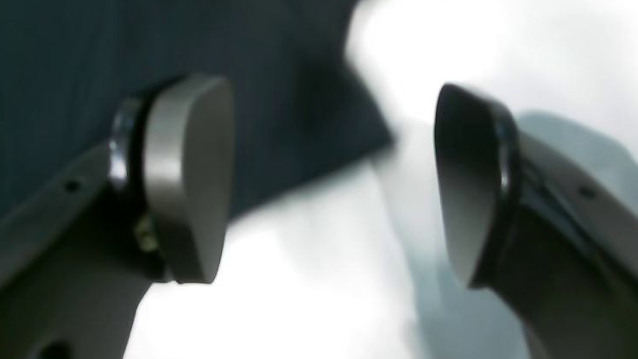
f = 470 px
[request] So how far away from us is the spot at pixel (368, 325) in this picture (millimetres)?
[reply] 190mm, roughly.
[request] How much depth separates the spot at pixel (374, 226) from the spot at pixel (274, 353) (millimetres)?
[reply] It's 43mm deeper.
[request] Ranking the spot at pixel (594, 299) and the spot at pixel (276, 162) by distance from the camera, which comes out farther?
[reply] The spot at pixel (276, 162) is farther.
